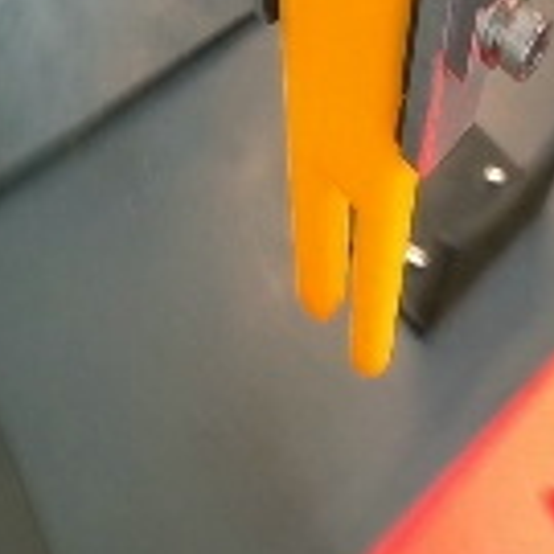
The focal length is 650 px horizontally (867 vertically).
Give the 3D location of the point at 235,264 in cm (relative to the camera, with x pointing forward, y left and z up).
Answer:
(39.7, 2.4, 0.6)

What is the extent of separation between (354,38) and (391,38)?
1.1 centimetres

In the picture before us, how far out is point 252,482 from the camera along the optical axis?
344 millimetres

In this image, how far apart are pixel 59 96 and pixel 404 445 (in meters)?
0.271

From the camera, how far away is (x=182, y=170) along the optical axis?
0.425 meters

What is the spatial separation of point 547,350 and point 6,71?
35.5cm

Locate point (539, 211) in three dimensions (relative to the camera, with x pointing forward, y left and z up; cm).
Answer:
(40.5, -17.0, 3.2)

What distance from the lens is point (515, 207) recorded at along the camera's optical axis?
356mm

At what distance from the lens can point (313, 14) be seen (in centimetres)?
14.3

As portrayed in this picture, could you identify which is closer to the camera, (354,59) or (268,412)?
(354,59)

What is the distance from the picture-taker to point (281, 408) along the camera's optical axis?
36.0 cm

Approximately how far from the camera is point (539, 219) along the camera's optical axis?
1.341 feet

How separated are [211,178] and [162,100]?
6.4cm

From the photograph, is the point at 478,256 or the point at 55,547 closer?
the point at 55,547

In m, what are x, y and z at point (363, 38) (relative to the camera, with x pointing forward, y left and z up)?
(0.136, -0.019, 0.039)

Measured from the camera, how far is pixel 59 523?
0.337m

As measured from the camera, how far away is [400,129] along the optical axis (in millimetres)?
142

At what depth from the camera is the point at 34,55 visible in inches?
16.19

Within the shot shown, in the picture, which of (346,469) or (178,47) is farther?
(178,47)

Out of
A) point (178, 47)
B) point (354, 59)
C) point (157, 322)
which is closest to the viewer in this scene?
point (354, 59)

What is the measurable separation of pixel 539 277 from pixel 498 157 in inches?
2.67

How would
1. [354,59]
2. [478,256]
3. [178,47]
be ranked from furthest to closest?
[178,47] > [478,256] > [354,59]

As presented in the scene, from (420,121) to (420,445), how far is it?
24.6 cm
